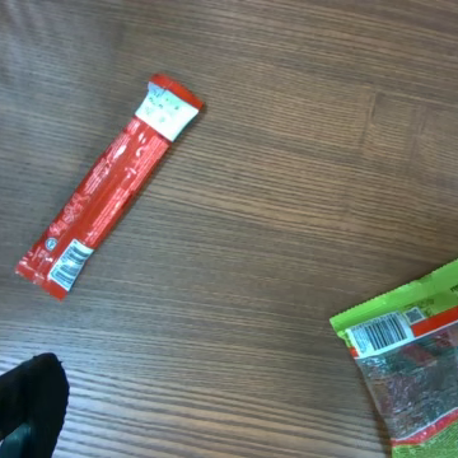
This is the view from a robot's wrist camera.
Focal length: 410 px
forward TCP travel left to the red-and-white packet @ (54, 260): 15 cm
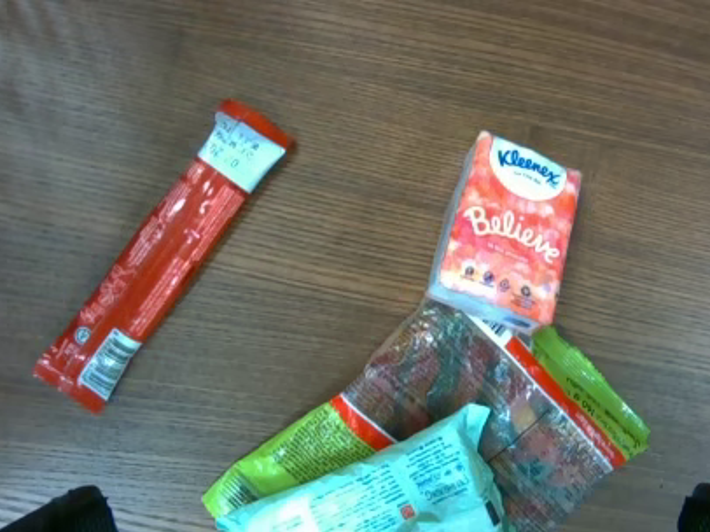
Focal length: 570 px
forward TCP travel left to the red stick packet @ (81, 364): 14 cm
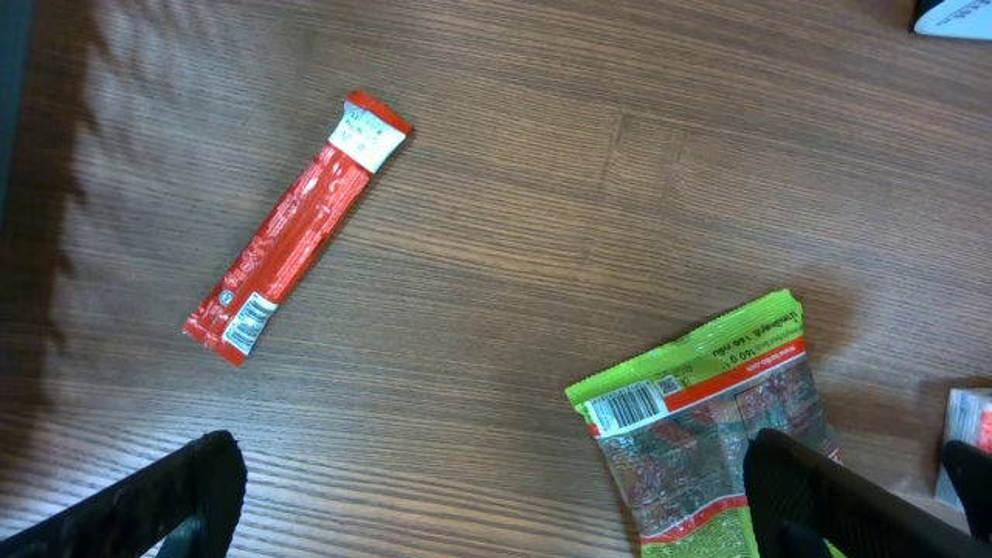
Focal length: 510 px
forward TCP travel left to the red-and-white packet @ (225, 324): 15 cm
